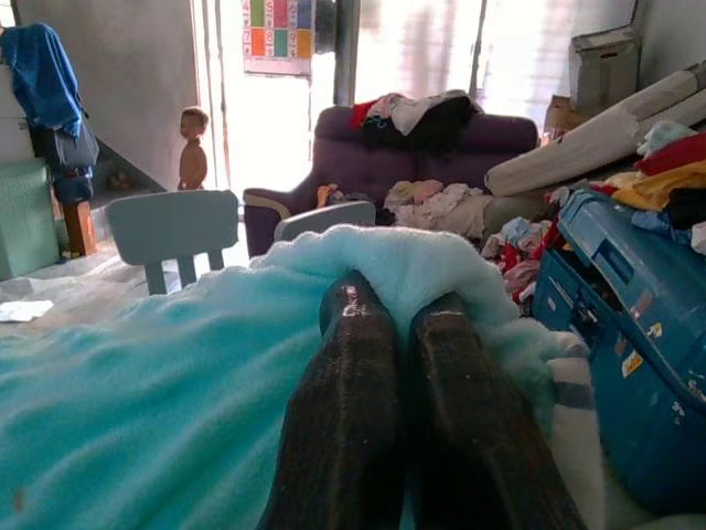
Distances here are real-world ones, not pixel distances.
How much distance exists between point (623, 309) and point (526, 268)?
0.446 metres

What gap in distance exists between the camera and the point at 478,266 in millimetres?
95

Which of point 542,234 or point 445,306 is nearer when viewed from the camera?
point 445,306

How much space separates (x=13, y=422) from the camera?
0.324 ft

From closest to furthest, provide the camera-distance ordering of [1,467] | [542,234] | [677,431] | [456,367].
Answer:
[456,367], [1,467], [677,431], [542,234]

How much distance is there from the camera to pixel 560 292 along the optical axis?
0.914m

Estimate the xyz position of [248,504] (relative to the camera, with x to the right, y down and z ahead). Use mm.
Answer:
(-19, 43, 79)

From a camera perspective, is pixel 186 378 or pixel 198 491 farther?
pixel 186 378

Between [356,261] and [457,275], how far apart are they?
0.022 metres

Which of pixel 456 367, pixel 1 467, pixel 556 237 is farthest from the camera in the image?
pixel 556 237

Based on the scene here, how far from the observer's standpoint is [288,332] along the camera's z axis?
0.108 metres

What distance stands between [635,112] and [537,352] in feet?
4.613

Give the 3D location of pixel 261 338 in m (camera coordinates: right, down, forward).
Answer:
(-0.023, 0.019, 0.108)

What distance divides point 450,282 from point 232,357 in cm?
5.4

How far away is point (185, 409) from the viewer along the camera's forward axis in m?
0.096

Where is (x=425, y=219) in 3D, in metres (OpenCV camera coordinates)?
(0.289, -0.173, 1.848)

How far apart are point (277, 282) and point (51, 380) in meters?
0.058

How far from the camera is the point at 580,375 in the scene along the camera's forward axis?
91 mm

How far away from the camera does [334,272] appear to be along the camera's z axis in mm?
108

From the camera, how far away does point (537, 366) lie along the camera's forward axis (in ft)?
0.300

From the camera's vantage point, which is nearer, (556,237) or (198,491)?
(198,491)

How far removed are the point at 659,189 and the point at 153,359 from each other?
36.44 inches

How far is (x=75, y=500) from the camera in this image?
0.273ft
